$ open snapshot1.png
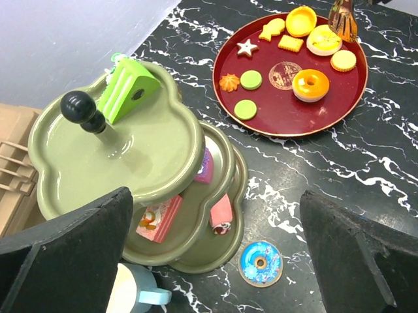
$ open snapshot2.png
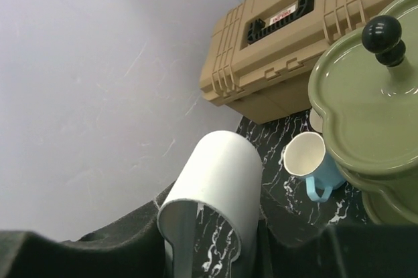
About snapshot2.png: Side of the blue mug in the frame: right.
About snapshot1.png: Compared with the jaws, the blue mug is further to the left in the image.
